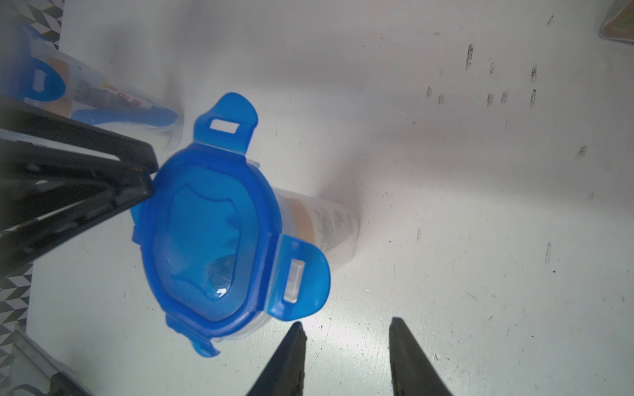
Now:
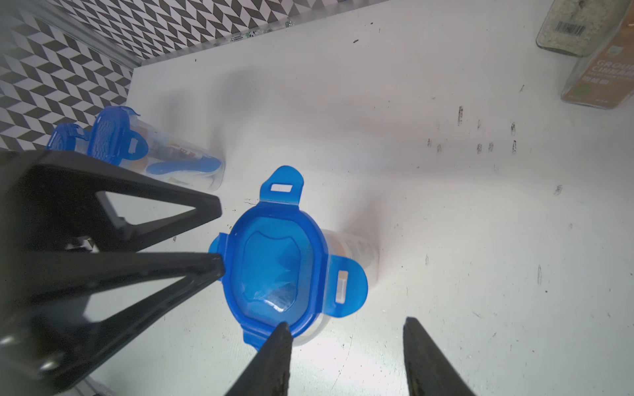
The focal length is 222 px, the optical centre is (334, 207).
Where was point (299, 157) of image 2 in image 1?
[270, 108]
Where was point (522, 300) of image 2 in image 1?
[525, 281]
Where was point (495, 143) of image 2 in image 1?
[509, 93]
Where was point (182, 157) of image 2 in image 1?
[124, 106]
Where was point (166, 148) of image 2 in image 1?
[94, 91]
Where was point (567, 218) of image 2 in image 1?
[588, 187]
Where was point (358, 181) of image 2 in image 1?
[341, 140]
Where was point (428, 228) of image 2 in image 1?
[422, 197]
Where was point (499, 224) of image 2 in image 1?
[506, 193]
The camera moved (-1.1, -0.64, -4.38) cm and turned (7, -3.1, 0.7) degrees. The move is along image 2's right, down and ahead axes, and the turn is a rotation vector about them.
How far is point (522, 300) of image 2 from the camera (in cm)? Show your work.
In image 1: (525, 281)
Lens distortion: small
Corrected for the turn = (525, 281) rotated by (-7, 3.1, -0.7) degrees = (559, 315)
Shift in x = 559 − 522 = 37 px
Pixels from centre = 559 − 334 = 225 px
Depth = (focal length × move right − pixels from centre × move ahead) ÷ shift = (222 × (-1.1) − 225 × (-4.38)) ÷ 37 = (-244.2 − (-985.5)) ÷ 37 = 741.3 ÷ 37 = 20.0 cm
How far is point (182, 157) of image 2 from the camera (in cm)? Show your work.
In image 1: (124, 106)
Lens distortion: small, but non-square pixels can throw off triangulation
Depth by eye ≈ 33.1 cm
